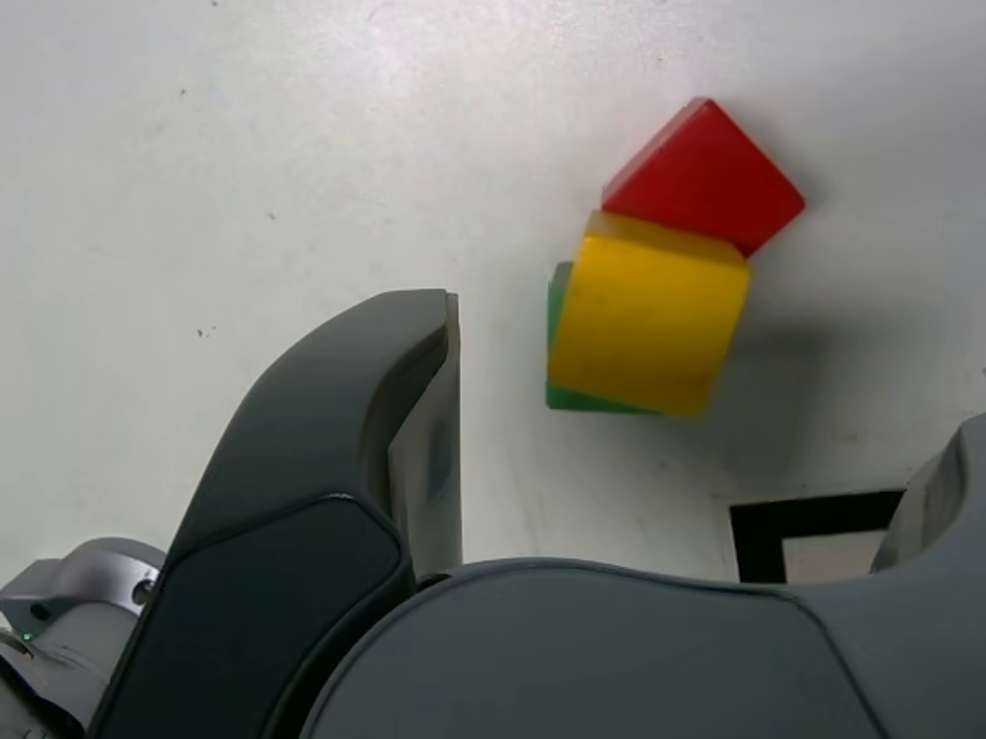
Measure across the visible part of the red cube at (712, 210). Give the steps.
Actual size ≈ 4.7 cm
Opposite edges: (648, 143), (752, 253)
Size in the image = sqrt((752 - 648)^2 + (253 - 143)^2) = 151 px
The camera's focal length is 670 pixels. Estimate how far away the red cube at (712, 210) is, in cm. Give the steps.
Distance = focal length * actual size / size in the image = 670 * 4.7 / 151 = 20.9 cm
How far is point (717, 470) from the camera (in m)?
0.26
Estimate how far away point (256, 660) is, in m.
0.06
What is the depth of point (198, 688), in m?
0.06
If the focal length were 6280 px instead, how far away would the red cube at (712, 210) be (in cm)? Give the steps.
Distance = focal length * actual size / size in the image = 6280 * 4.7 / 151 = 195.5 cm
